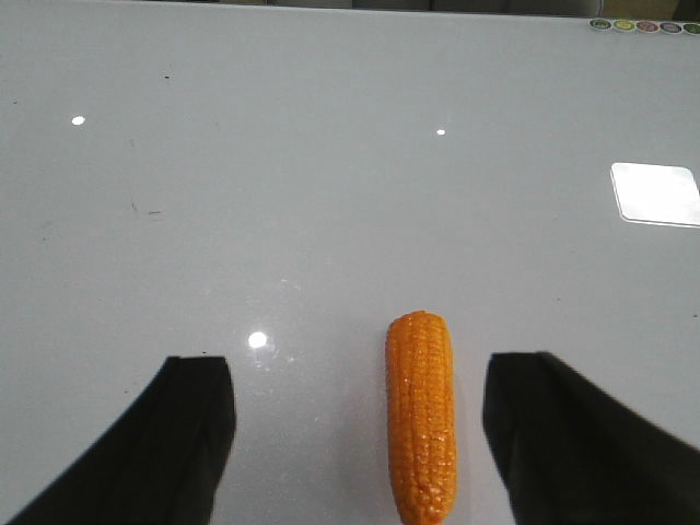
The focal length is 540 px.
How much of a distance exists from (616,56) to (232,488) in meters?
0.62

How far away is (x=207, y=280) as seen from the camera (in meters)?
0.43

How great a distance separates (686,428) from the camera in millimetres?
353

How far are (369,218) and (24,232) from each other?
0.30 metres

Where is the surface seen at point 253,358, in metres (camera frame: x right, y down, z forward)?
(-0.067, 0.078, 0.390)

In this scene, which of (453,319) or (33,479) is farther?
(453,319)

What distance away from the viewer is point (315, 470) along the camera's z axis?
13.38 inches

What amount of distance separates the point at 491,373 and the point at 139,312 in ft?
1.18

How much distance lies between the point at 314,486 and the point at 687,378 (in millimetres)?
264

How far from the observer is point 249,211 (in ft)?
1.59

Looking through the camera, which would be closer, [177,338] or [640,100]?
[177,338]

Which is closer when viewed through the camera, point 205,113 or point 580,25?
point 205,113

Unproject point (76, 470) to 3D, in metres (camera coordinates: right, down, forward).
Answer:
(-0.039, 0.032, 0.079)

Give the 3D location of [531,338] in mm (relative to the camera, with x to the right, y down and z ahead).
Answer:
(135, 65, 397)

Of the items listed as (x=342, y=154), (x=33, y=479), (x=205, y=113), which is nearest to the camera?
(x=33, y=479)

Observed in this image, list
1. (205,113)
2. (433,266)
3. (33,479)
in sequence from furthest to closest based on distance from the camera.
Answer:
1. (205,113)
2. (433,266)
3. (33,479)

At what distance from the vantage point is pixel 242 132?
557 millimetres

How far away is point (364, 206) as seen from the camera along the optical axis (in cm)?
48.8

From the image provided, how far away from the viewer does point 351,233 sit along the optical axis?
18.36 inches

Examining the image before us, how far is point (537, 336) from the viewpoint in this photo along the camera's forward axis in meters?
0.40

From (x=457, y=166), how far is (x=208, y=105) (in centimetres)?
27.8

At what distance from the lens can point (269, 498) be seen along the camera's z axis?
330 millimetres

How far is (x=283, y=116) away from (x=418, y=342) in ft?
1.07
